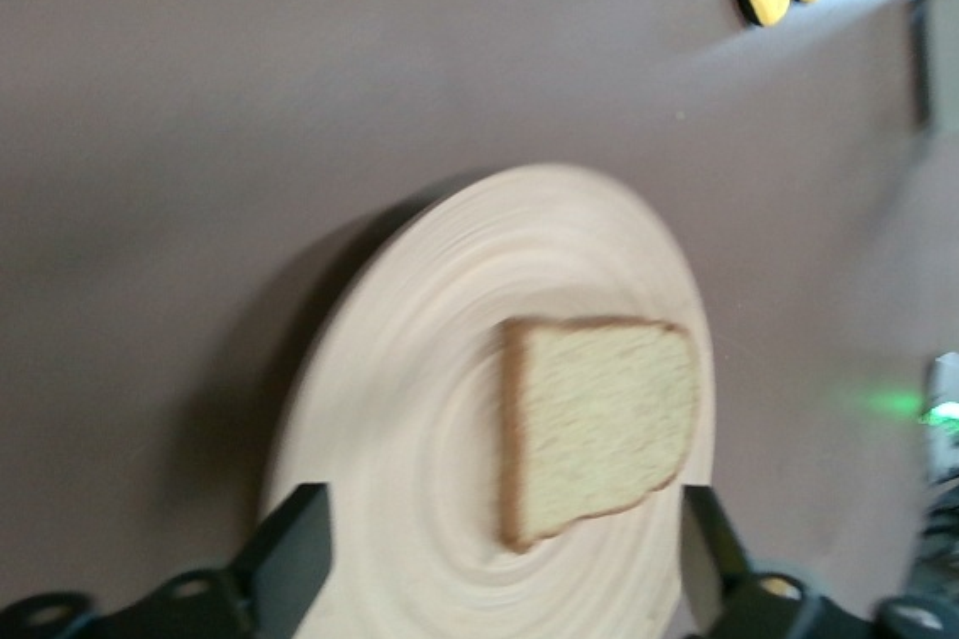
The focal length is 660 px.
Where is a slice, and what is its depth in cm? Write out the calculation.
Position in the image: (600, 392)
Edge pixels: (599, 516), (601, 318)
Apparent size = sqrt((601 - 599)^2 + (516 - 318)^2) = 198 px
Real size ≈ 10.9 cm
Distance from the camera = focal length * real size / apparent size = 660 * 10.9 / 198 = 36.3 cm
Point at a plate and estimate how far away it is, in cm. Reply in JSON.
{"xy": [427, 600], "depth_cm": 29.5}
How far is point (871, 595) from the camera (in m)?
0.90
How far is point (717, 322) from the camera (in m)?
0.54
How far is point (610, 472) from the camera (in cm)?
36.7
